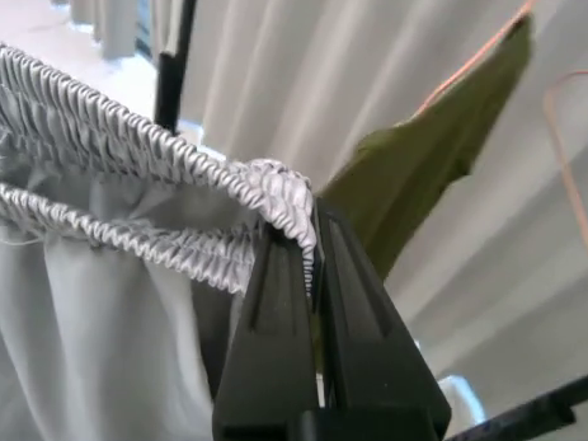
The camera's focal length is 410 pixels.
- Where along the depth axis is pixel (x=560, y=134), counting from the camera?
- 0.9m.
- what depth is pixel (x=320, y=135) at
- 1.3m.
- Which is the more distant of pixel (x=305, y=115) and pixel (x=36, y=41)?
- Pixel (x=36, y=41).
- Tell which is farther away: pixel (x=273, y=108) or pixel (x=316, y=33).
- Pixel (x=273, y=108).
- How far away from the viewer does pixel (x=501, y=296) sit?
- 1.1m.
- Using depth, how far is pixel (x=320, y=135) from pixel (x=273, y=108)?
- 0.2m.
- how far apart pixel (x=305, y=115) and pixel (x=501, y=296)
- 0.8m.
